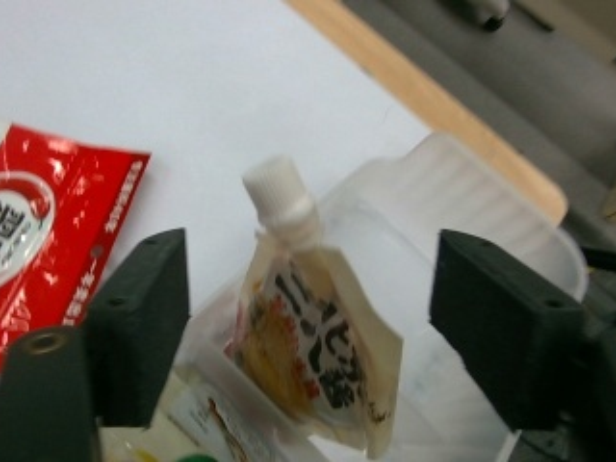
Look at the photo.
* **depth at the point at (31,189):** 26 centimeters.
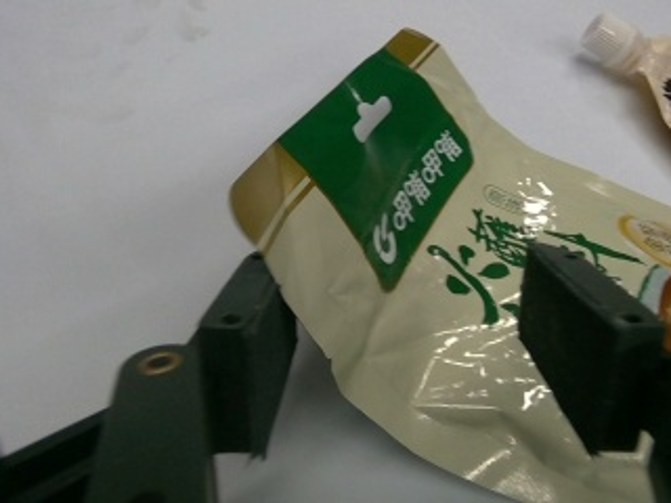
* **depth at the green-and-cream pouch seen at (504,315):** 11 centimeters.
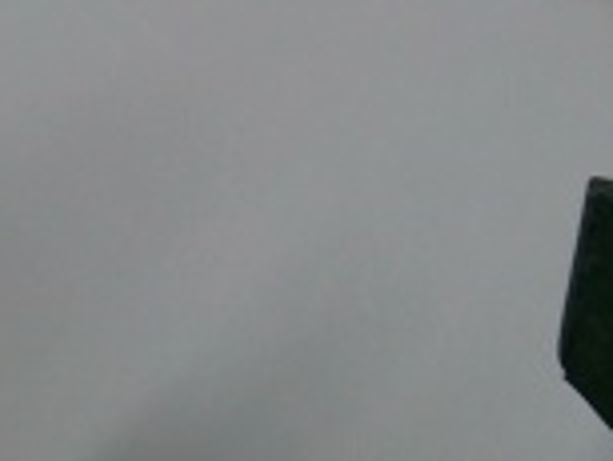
* **depth at the point at (382,146):** 19 centimeters.
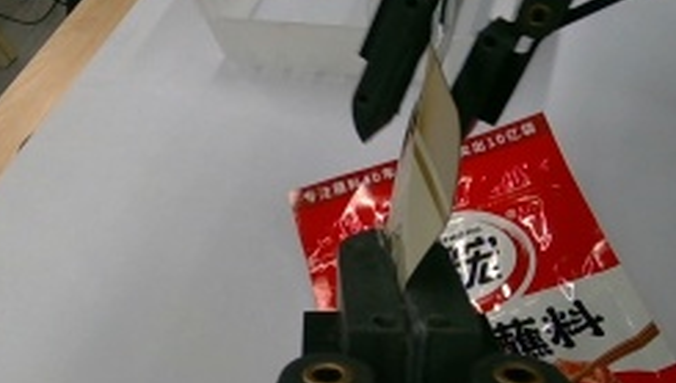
* **depth at the large red packet seen at (553,315):** 30 centimeters.
